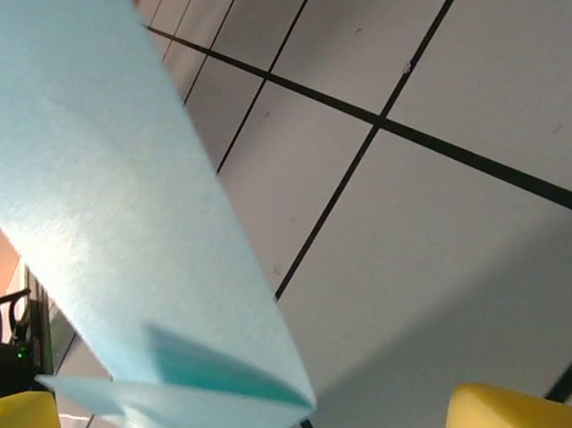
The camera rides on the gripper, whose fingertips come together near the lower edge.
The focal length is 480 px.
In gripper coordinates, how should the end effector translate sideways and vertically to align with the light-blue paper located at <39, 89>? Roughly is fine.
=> 4 centimetres to the left and 6 centimetres up
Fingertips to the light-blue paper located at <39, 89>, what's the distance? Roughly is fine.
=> 7 centimetres
